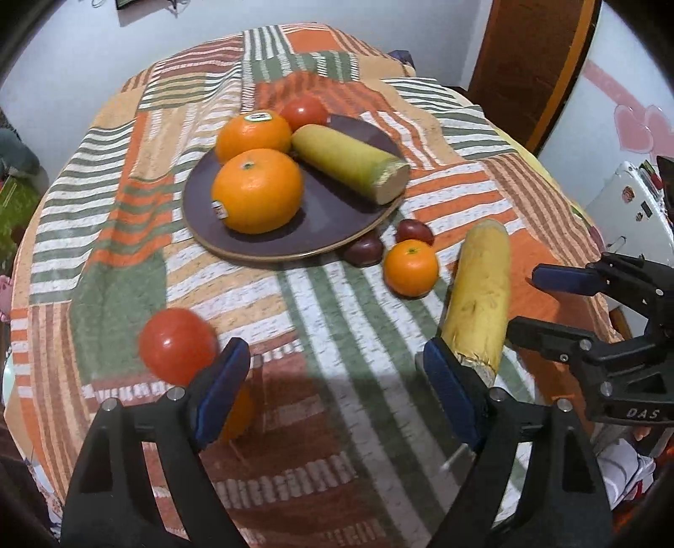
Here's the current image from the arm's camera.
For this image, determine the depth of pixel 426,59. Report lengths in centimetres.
129.7 centimetres
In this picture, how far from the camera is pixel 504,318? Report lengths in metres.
0.107 metres
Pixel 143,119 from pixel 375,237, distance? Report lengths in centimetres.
40.7 centimetres
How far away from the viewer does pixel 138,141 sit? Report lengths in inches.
9.9 inches
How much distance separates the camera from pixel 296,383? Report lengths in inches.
4.9 inches
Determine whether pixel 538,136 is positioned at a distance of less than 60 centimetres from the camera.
no
